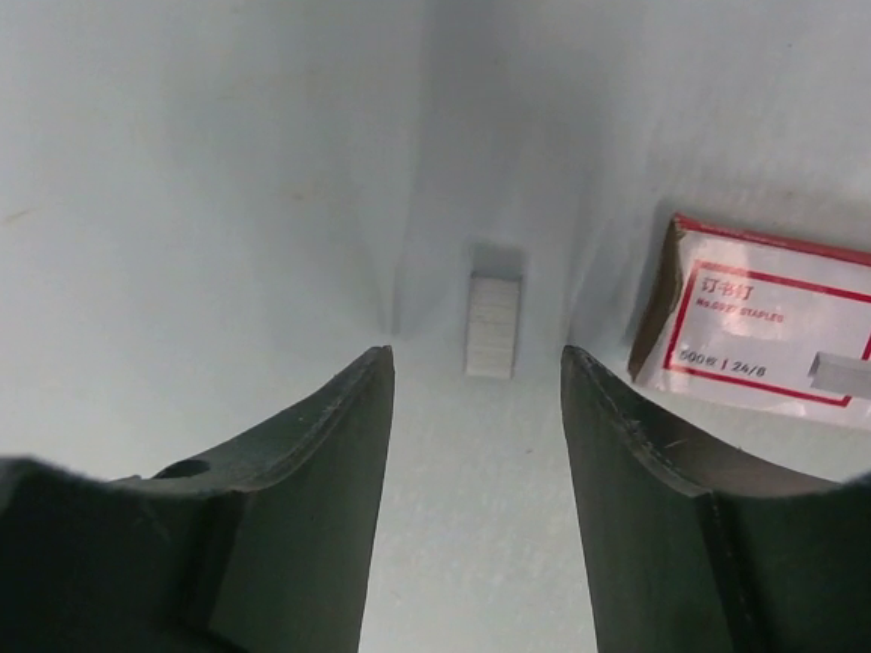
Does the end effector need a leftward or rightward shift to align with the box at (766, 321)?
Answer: Right.
